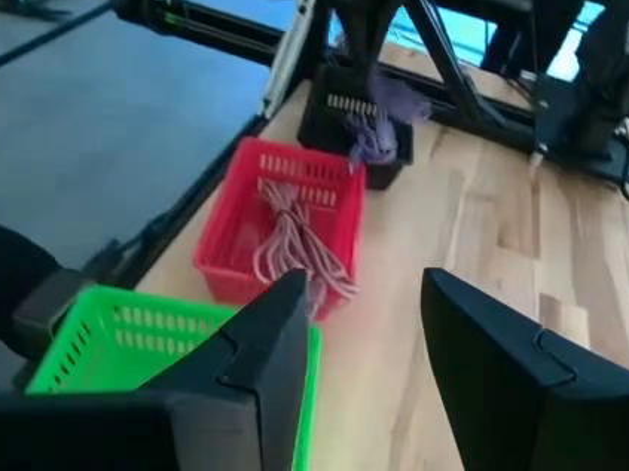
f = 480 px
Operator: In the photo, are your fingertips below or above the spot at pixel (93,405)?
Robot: In the photo, the fingertips are above the spot at pixel (93,405).
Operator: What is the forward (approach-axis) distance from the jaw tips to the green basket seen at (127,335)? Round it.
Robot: Along the gripper's pointing direction, the green basket seen at (127,335) lies ahead of the fingertips by 0.18 m.
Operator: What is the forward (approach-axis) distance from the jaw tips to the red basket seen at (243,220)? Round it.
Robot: Along the gripper's pointing direction, the red basket seen at (243,220) lies ahead of the fingertips by 0.31 m.
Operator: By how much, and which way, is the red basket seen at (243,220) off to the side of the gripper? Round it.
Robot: Centering the tool tip on the red basket seen at (243,220) calls for a sideways translation of 0.09 m left.
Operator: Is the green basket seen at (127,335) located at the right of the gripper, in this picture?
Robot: No.
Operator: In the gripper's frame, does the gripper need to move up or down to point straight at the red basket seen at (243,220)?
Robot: In the tool frame, pointing straight at the red basket seen at (243,220) requires the gripper to move down.
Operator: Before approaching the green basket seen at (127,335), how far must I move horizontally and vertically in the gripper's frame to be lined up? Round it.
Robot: In the tool frame, pointing the fingers straight at the green basket seen at (127,335) calls for a shift of 0.15 m left and 0.14 m down.
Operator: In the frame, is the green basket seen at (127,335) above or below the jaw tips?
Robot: In the frame, the green basket seen at (127,335) is below the jaw tips.
